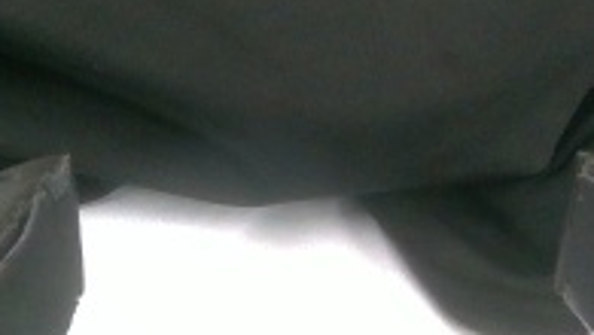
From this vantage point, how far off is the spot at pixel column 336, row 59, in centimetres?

13.3 centimetres

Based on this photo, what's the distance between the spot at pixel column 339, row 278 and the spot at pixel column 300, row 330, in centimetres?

1.4 centimetres

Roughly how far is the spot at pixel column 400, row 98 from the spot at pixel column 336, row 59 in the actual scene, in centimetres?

1.5 centimetres

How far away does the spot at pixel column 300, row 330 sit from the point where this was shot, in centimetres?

14.1 centimetres

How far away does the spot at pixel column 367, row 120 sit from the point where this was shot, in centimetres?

13.1 centimetres

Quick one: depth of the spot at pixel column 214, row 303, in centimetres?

14.0 centimetres

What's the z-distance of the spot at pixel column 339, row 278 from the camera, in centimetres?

14.4 centimetres

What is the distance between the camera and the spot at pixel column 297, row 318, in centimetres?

14.2 centimetres

